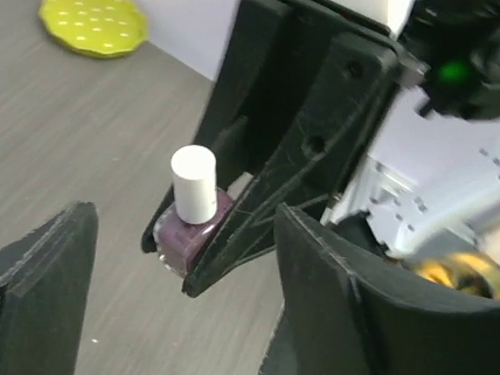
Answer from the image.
Q1. Does the cap located at (192, 164) stay within the width that fits between gripper fingers opened to 33 millimetres? Return a boolean.
A1. true

Q2. In the image, to move the cap located at (192, 164) to the small mauve polish bottle, is the direction down or up?
A2. down

